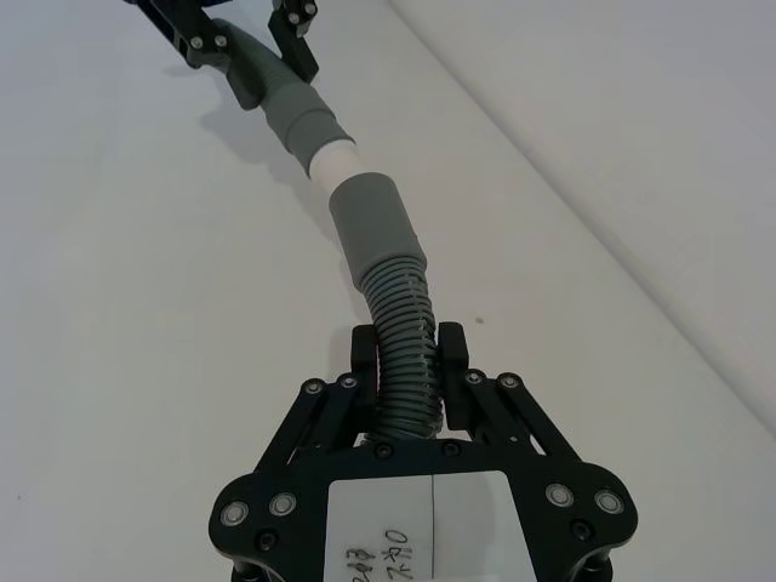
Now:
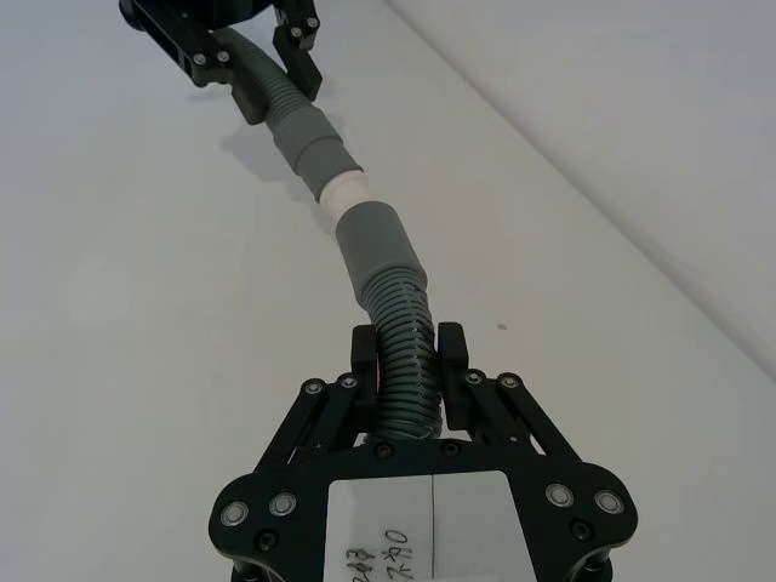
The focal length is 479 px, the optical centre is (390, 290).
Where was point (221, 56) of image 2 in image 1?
[218, 40]
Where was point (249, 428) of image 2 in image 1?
[233, 417]
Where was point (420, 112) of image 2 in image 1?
[406, 103]
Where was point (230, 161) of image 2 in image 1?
[214, 142]
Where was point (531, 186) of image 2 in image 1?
[512, 186]
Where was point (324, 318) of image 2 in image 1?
[308, 309]
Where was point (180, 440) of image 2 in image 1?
[163, 427]
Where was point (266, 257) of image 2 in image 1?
[250, 244]
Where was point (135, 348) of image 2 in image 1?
[116, 332]
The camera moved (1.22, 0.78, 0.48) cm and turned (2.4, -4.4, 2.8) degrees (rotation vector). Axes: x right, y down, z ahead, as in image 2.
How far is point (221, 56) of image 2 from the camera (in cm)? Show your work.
Match in image 1: (218, 40)
Lens distortion: small
Corrected for the turn = (218, 40) rotated by (-2.4, 4.4, -2.8) degrees = (251, 78)
Parallax in x = 251 - 221 = 30 px
Pixels from centre = 251 - 390 = -139 px
Depth = (focal length × move right - pixels from centre × move ahead) / parallax = (479 × 1.22 - (-139) × 0.48) / 30 = (584.38 - (-66.72)) / 30 = 651.1 / 30 = 21.7 cm
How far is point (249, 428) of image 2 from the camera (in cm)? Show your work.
Match in image 1: (233, 417)
Lens distortion: small
Corrected for the turn = (233, 417) rotated by (-2.4, 4.4, -2.8) degrees = (278, 442)
Parallax in x = 278 - 249 = 29 px
Pixels from centre = 278 - 390 = -112 px
Depth = (focal length × move right - pixels from centre × move ahead) / parallax = (479 × 1.22 - (-112) × 0.48) / 29 = (584.38 - (-53.76)) / 29 = 638.14 / 29 = 22.0 cm
